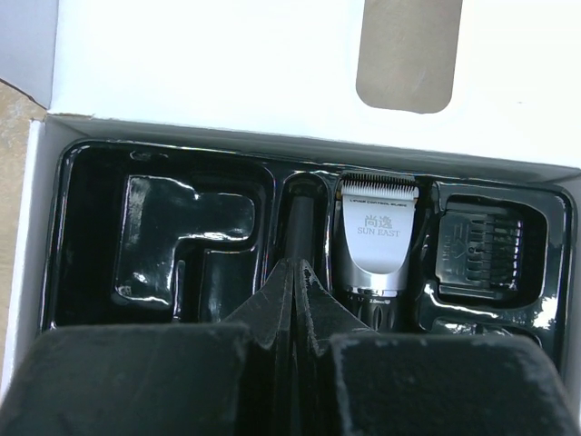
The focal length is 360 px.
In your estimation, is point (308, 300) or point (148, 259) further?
point (148, 259)

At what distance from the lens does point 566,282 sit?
0.559ft

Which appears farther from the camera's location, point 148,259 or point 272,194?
point 148,259

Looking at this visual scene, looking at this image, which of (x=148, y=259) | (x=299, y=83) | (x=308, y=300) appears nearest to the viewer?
(x=308, y=300)

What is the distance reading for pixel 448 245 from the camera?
180 mm

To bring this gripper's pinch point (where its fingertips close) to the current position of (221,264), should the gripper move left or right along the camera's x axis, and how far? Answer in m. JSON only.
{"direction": "left", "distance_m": 0.043}

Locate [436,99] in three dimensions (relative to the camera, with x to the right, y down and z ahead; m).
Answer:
(0.066, -0.059, 0.169)

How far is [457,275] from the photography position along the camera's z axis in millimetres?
179

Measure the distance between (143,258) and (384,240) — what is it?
139 millimetres

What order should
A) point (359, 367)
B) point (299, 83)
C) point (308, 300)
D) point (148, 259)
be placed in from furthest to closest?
1. point (148, 259)
2. point (299, 83)
3. point (308, 300)
4. point (359, 367)

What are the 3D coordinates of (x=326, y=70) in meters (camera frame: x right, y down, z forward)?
(0.013, -0.072, 0.167)

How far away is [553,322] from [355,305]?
9.6 cm

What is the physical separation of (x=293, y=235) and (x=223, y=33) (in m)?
0.102

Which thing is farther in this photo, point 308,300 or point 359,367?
point 308,300

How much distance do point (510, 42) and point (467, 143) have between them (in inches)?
2.10

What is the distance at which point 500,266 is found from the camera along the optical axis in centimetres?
18.0

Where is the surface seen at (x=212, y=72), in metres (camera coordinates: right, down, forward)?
(-0.040, -0.072, 0.168)

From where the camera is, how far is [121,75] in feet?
0.551

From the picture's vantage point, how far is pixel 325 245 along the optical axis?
0.177m

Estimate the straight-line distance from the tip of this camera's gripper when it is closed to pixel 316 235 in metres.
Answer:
0.035

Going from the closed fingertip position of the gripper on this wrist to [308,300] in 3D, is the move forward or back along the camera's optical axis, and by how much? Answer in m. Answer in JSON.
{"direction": "back", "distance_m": 0.053}

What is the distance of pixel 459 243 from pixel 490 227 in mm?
18

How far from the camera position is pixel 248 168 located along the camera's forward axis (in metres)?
0.182

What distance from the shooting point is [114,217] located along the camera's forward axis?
20.8 cm

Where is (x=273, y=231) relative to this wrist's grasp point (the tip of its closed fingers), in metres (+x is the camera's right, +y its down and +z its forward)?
(-0.010, -0.014, 0.027)

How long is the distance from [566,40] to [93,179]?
0.245 metres

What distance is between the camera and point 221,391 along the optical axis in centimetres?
3.1
